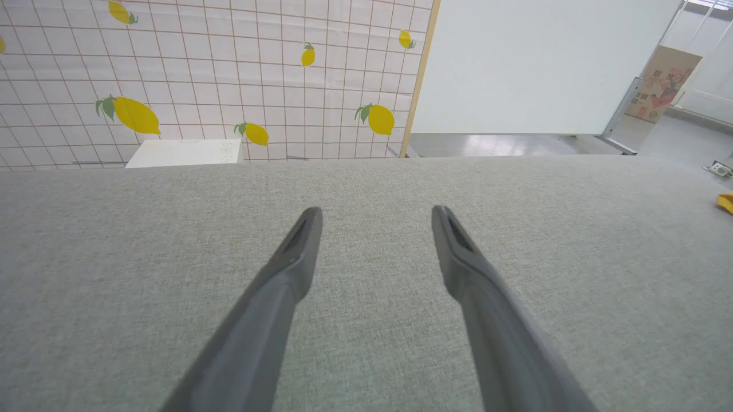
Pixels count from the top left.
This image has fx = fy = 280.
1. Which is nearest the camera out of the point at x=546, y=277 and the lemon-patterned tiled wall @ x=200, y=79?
The point at x=546, y=277
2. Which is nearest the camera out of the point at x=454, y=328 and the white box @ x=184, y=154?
The point at x=454, y=328
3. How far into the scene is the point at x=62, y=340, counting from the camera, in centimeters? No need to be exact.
11 centimeters
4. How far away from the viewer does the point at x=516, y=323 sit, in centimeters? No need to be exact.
6 centimeters
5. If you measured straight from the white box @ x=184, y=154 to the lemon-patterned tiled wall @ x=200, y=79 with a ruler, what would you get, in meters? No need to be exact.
0.17 meters
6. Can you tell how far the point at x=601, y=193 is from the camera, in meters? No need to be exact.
0.29 meters
